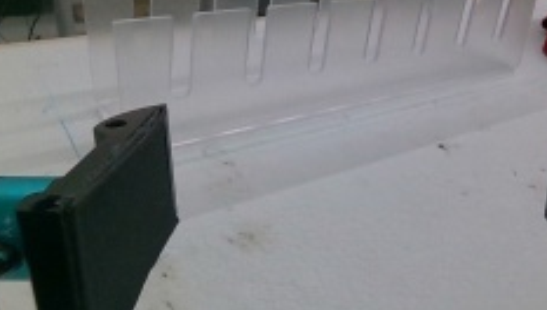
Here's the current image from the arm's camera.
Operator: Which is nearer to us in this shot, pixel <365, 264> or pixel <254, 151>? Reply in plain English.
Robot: Should be pixel <365, 264>.
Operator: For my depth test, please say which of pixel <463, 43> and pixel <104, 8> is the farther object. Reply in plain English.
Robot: Pixel <463, 43> is more distant.
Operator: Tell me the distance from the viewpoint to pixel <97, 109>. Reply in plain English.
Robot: Roughly 29.9 centimeters.
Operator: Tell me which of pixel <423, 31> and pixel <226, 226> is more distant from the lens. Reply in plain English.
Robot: Pixel <423, 31> is further.
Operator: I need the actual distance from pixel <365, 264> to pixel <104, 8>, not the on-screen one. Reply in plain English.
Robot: Straight line: 18.6 centimeters.
